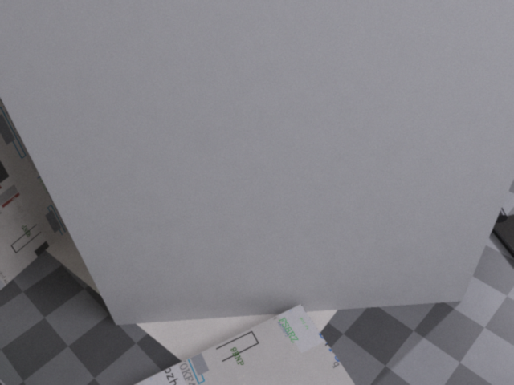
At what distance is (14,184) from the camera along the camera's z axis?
0.46 metres

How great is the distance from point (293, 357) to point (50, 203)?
0.962 ft

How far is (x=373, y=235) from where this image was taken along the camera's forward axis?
37.7 cm

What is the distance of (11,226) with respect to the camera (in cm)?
47.3

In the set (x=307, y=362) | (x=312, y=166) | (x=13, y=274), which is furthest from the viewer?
(x=13, y=274)

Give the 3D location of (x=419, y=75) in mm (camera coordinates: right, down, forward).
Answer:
(93, -67, 279)

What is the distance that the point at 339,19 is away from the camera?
25.3 cm

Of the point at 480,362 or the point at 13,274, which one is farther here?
the point at 13,274

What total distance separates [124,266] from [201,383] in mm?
111

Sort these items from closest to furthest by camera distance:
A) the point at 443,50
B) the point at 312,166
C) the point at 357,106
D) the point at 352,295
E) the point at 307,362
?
the point at 443,50
the point at 357,106
the point at 312,166
the point at 307,362
the point at 352,295

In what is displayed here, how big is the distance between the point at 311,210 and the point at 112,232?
0.15 meters

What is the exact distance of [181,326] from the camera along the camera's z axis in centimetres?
44.7

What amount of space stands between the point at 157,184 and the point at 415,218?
0.19 m

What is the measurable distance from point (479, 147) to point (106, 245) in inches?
10.80

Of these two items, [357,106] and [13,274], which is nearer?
[357,106]

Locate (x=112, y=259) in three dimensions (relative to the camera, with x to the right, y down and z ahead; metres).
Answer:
(-0.113, 0.053, 0.384)

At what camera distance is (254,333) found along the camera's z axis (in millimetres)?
414

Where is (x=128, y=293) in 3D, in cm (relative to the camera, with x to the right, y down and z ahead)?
(-10.9, 8.6, 41.7)

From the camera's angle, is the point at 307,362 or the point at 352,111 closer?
the point at 352,111

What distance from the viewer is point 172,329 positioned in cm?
44.6

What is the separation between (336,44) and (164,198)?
15.6cm

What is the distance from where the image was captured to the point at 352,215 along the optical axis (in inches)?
14.15

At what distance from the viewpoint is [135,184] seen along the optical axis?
0.33m
